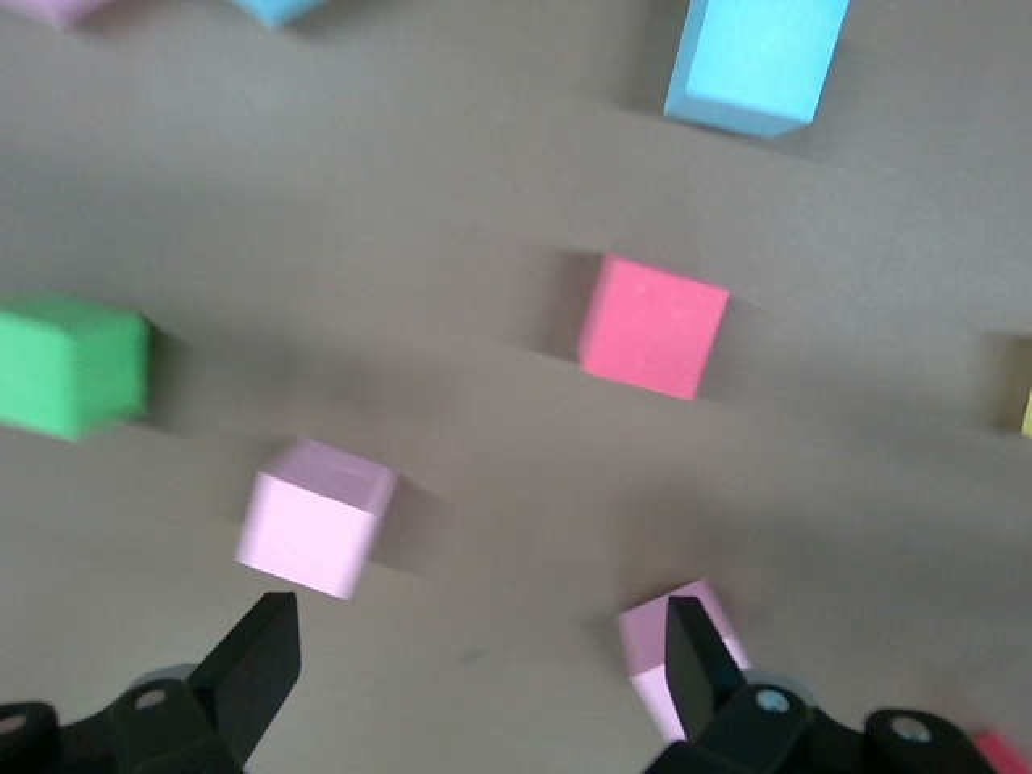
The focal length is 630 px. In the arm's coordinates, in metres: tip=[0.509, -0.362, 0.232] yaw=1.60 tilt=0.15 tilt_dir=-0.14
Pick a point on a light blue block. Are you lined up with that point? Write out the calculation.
Light blue block: at (753, 57)
Spot straight below the gripper: (513, 407)
Offset right in the picture ~ 0.115 m
Offset up in the picture ~ 0.181 m
Picture right, in the arm's axes = (cos(yaw), sin(yaw)) = (cos(1.60), sin(1.60)) = (-0.029, 1.000)
Picture up, in the arm's axes = (-sin(yaw), cos(yaw)) = (-1.000, -0.029)
Move = offset right * picture right + offset up * picture up = 0.115 * (-0.029, 1.000) + 0.181 * (-1.000, -0.029) = (-0.184, 0.110) m
Target = tip + move = (0.509, -0.362) + (-0.184, 0.110) = (0.325, -0.252) m
Length of the move = sqrt((-0.184)**2 + 0.110**2) = 0.214 m
Lined up (within 0.02 m)? 0.214 >= 0.02, so no
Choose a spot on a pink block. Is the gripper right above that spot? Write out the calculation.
Pink block: at (320, 499)
Spot straight below the gripper: (513, 407)
Offset right in the picture ~ -0.106 m
Offset up in the picture ~ -0.036 m
Picture right, in the arm's axes = (cos(yaw), sin(yaw)) = (cos(1.60), sin(1.60)) = (-0.029, 1.000)
Picture up, in the arm's axes = (-sin(yaw), cos(yaw)) = (-1.000, -0.029)
Move = offset right * picture right + offset up * picture up = -0.106 * (-0.029, 1.000) + (-0.036) * (-1.000, -0.029) = (0.039, -0.105) m
Target = tip + move = (0.509, -0.362) + (0.039, -0.105) = (0.548, -0.467) m
Length of the move = sqrt(0.039**2 + (-0.105)**2) = 0.112 m
Lined up (within 0.02 m)? 0.112 >= 0.02, so no
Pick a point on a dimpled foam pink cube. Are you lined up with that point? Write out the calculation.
Dimpled foam pink cube: at (642, 624)
Spot straight below the gripper: (513, 407)
Offset right in the picture ~ 0.083 m
Offset up in the picture ~ -0.146 m
Picture right, in the arm's axes = (cos(yaw), sin(yaw)) = (cos(1.60), sin(1.60)) = (-0.029, 1.000)
Picture up, in the arm's axes = (-sin(yaw), cos(yaw)) = (-1.000, -0.029)
Move = offset right * picture right + offset up * picture up = 0.083 * (-0.029, 1.000) + (-0.146) * (-1.000, -0.029) = (0.144, 0.087) m
Target = tip + move = (0.509, -0.362) + (0.144, 0.087) = (0.653, -0.275) m
Length of the move = sqrt(0.144**2 + 0.087**2) = 0.168 m
Lined up (within 0.02 m)? 0.168 >= 0.02, so no
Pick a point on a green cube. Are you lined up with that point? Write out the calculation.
Green cube: at (73, 355)
Spot straight below the gripper: (513, 407)
Offset right in the picture ~ -0.233 m
Offset up in the picture ~ 0.046 m
Picture right, in the arm's axes = (cos(yaw), sin(yaw)) = (cos(1.60), sin(1.60)) = (-0.029, 1.000)
Picture up, in the arm's axes = (-sin(yaw), cos(yaw)) = (-1.000, -0.029)
Move = offset right * picture right + offset up * picture up = -0.233 * (-0.029, 1.000) + 0.046 * (-1.000, -0.029) = (-0.039, -0.234) m
Target = tip + move = (0.509, -0.362) + (-0.039, -0.234) = (0.470, -0.596) m
Length of the move = sqrt((-0.039)**2 + (-0.234)**2) = 0.237 m
Lined up (within 0.02 m)? 0.237 >= 0.02, so no
